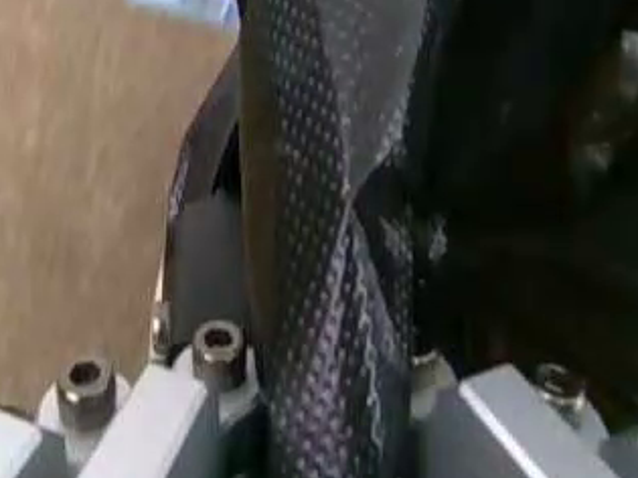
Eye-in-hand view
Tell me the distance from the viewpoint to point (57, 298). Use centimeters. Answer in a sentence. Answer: The range from the camera to point (57, 298) is 36.1 centimeters.
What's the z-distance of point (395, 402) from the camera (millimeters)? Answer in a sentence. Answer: The depth of point (395, 402) is 90 millimeters.
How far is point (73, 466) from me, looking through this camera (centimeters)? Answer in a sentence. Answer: The range from the camera to point (73, 466) is 8.5 centimeters.
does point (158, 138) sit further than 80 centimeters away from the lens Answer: No.
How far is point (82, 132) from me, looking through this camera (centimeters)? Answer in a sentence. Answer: The depth of point (82, 132) is 38.9 centimeters.
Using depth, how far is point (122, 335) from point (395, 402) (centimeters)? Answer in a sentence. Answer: Measured point to point, point (122, 335) and point (395, 402) are 31.2 centimeters apart.
